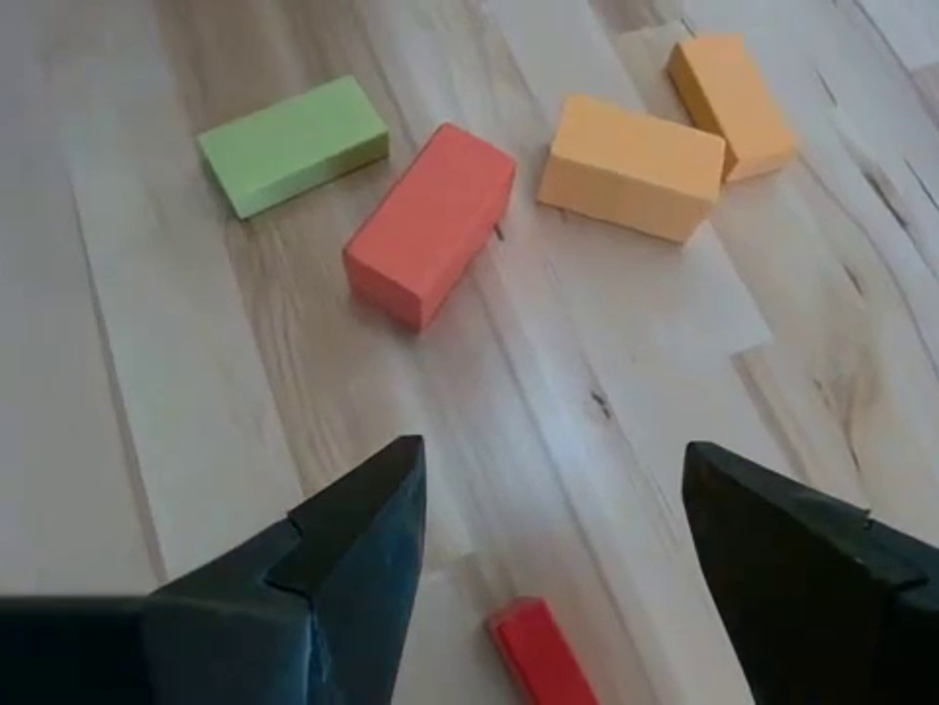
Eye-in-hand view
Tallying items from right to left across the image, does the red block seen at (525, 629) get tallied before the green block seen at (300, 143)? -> yes
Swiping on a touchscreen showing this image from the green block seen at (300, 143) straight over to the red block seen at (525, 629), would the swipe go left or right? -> right
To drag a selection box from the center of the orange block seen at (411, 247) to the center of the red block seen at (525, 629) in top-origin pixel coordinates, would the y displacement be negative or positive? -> positive
